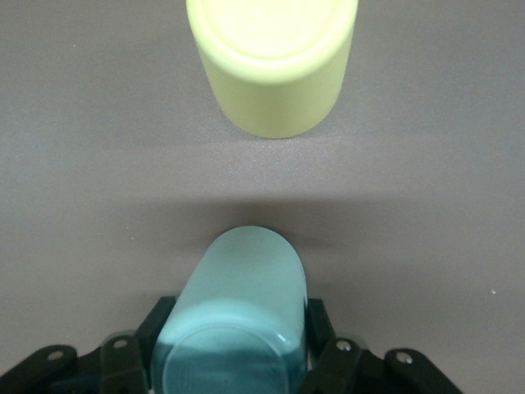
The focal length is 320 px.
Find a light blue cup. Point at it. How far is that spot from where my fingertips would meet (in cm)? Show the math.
Where the fingertips would meet: at (243, 313), depth ≈ 16.4 cm
Light blue cup: at (232, 338), depth ≈ 11.0 cm
Forward = object depth - fingertip depth = 11.0 - 16.4 = -5.4 cm
Right of the fingertips ≈ 0.0 cm
Down from the fingertips ≈ -1.1 cm
Distance = sqrt(forward^2 + right^2 + down^2) = sqrt((-5.4)^2 + 0.0^2 + (-1.1)^2) = 5.5 cm
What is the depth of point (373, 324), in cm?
19.0
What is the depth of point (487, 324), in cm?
18.6
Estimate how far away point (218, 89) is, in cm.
14.3
